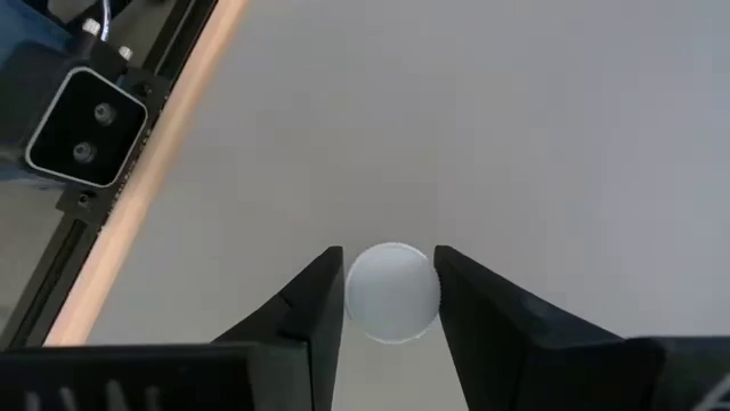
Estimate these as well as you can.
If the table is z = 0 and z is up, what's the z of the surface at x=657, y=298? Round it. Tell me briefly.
Its height is 0cm.
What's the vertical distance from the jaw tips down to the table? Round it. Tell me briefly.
The tips are 6cm up.
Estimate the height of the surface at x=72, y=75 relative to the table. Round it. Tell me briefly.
Its height is 5cm.
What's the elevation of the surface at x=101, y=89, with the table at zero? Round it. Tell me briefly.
Its height is 4cm.
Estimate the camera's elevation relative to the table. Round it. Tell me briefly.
It's 17cm up.
